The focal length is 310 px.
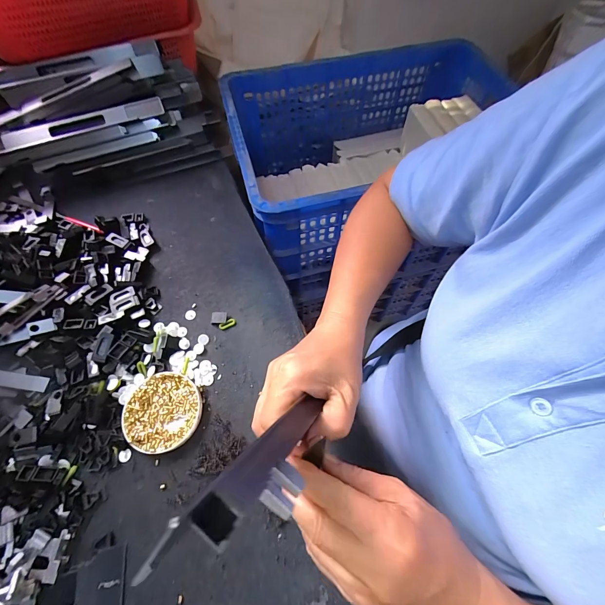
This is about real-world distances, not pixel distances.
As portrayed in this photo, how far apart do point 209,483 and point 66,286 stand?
0.898 ft

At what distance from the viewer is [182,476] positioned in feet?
0.96

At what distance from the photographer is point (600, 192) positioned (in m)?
0.17

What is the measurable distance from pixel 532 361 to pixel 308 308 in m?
0.54

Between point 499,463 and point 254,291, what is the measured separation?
28.6 centimetres

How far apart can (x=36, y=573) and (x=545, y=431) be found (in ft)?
1.33

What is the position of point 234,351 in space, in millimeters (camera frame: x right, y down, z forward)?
(-77, 55, 349)

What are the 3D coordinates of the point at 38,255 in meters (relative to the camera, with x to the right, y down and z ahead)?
(-0.318, -0.057, 0.373)

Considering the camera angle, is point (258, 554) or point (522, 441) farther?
point (258, 554)

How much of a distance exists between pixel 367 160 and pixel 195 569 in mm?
734

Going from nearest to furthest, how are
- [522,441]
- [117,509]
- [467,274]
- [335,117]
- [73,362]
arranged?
[522,441]
[467,274]
[117,509]
[73,362]
[335,117]

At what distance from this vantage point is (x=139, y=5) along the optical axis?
477mm

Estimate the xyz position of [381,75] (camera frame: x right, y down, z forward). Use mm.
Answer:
(157, -451, 616)

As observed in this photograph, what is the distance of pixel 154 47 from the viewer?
48.1 cm

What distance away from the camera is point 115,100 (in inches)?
17.81

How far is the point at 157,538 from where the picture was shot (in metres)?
0.27

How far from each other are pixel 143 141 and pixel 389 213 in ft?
1.24

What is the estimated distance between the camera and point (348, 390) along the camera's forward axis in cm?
22.0

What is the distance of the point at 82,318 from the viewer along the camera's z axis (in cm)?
34.3

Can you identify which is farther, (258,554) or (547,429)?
(258,554)

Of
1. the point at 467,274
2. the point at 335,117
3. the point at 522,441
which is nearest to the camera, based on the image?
the point at 522,441

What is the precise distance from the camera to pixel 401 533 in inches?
6.42

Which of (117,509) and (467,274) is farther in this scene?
(117,509)
